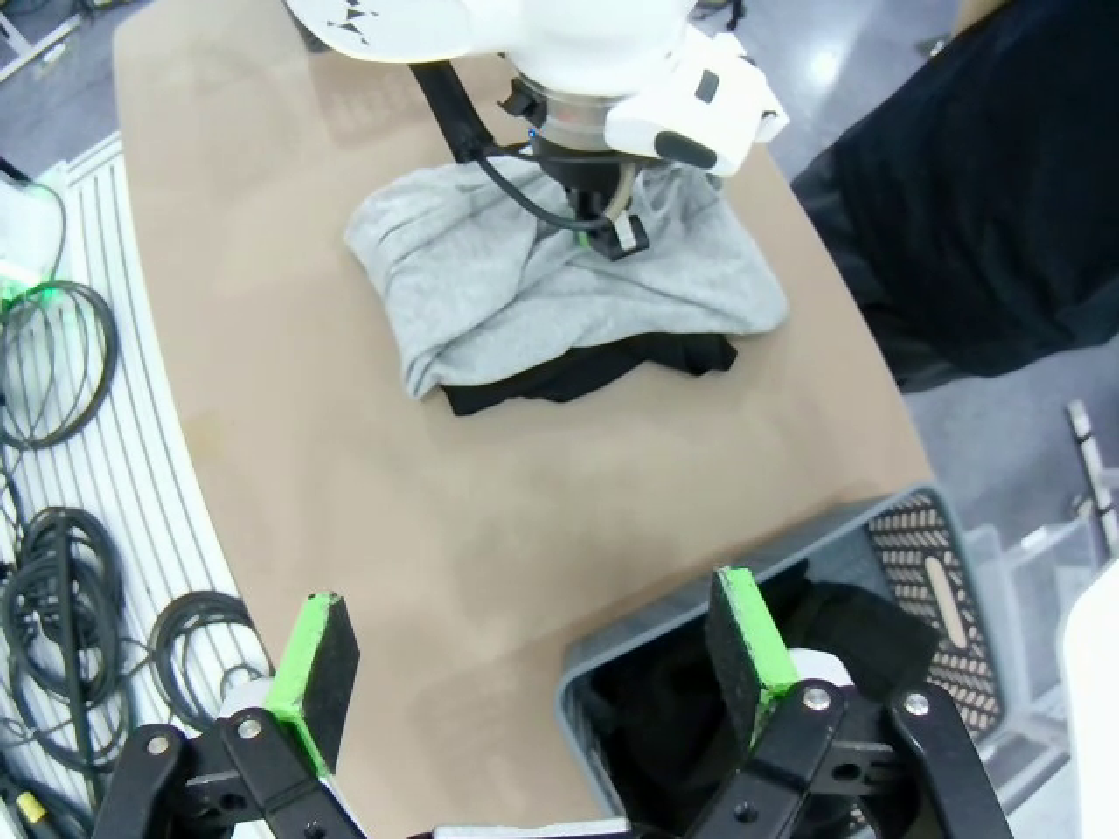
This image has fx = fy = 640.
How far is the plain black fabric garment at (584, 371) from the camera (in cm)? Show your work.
Physical size ≈ 22.5 cm
Edges: (448, 398), (730, 343)
Apparent size = √((730 - 448)² + (398 - 343)²) = 287 px
Distance = focal length · physical size / apparent size = 640 · 22.5 / 287 = 50.2 cm
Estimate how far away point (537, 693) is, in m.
0.480
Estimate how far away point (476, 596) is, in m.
0.488
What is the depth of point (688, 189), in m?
0.498
